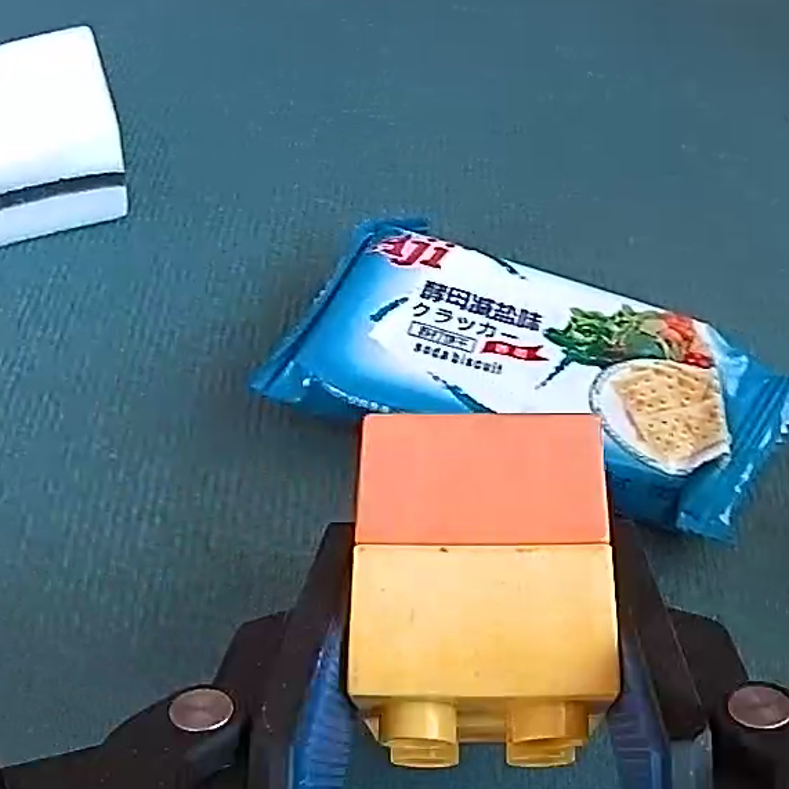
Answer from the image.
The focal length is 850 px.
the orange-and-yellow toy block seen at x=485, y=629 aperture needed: 3.1 centimeters.
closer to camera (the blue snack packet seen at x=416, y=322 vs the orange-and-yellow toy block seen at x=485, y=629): The orange-and-yellow toy block.
